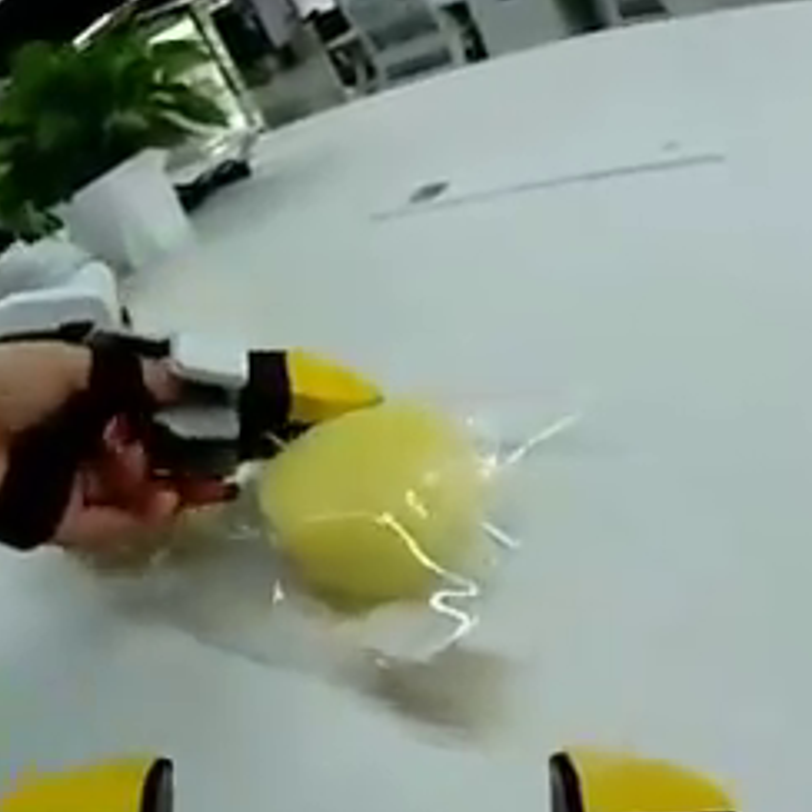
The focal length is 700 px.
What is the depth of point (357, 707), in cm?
22.5
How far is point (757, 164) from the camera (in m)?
0.382
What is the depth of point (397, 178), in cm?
65.7
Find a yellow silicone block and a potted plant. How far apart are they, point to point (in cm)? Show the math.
Yellow silicone block: at (374, 500), depth: about 23.8 cm
Potted plant: at (71, 141), depth: about 71.6 cm
Gap across the image: about 51.3 cm
Depth gap = 71.6 - 23.8 = 47.8 cm
Distance = sqrt(gap across the image^2 + depth gap^2) = sqrt(51.3^2 + 47.8^2) = 70.1 cm
